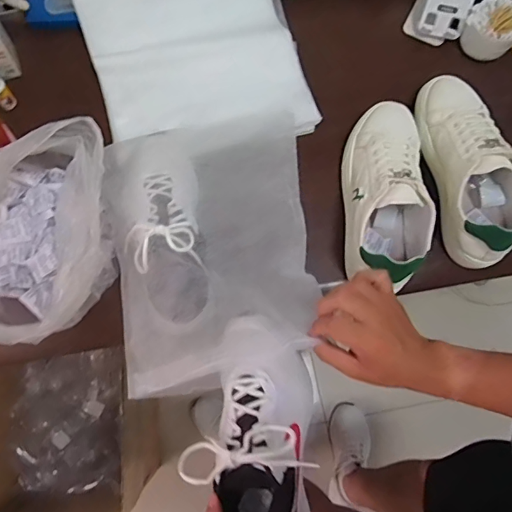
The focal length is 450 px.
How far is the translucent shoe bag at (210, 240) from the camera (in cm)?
57.8
